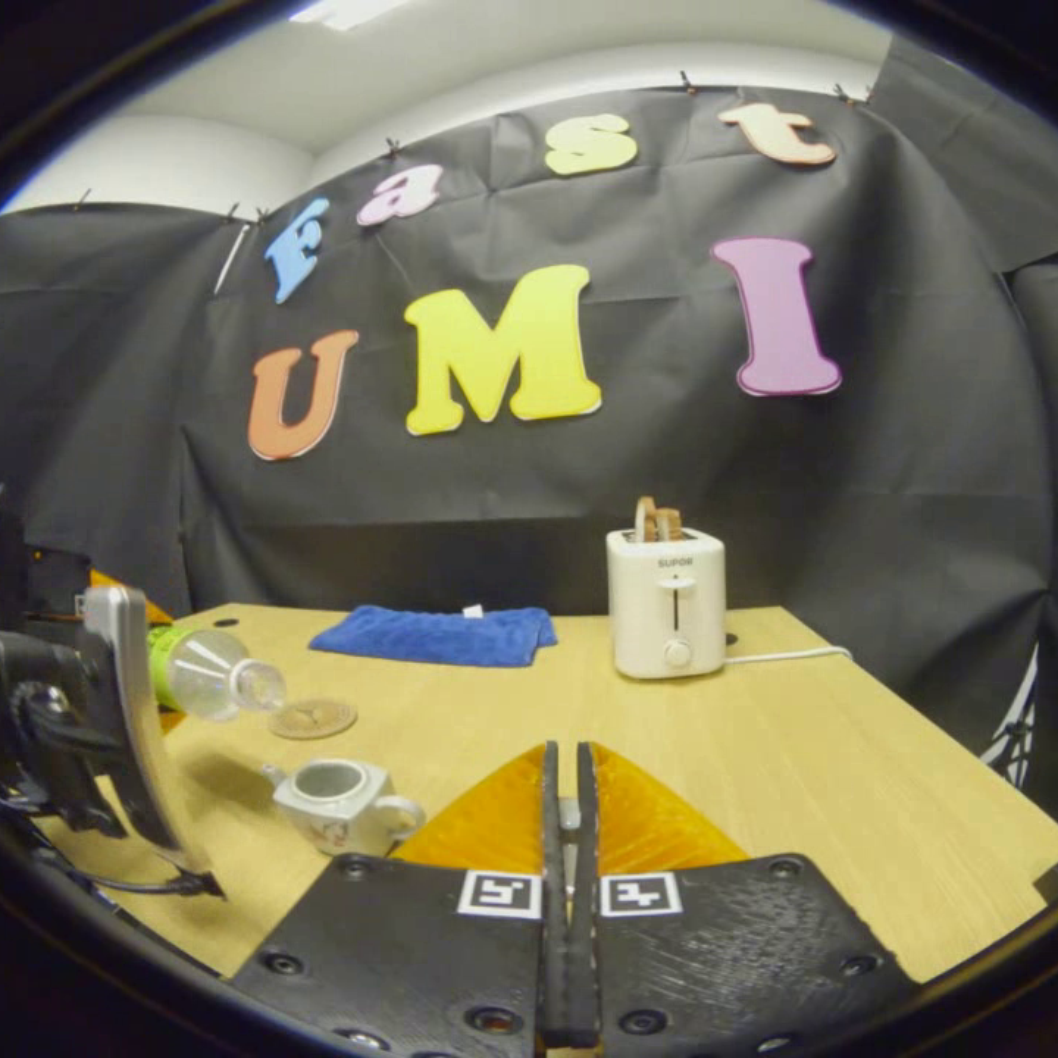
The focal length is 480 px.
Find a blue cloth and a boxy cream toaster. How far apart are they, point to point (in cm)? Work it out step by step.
Blue cloth: pixel (492, 641), depth ≈ 67.0 cm
Boxy cream toaster: pixel (663, 570), depth ≈ 49.5 cm
Gap across the image ≈ 23.1 cm
Depth gap = 67.0 − 49.5 = 17.5 cm
Straight-line distance = √(gap across the image² + depth gap²) = √(23.1² + 17.5²) = 29.0 cm
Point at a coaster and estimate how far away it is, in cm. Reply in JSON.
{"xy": [310, 717], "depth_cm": 42.9}
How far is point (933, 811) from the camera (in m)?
0.207
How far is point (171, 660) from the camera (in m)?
0.191
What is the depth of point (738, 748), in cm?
35.5
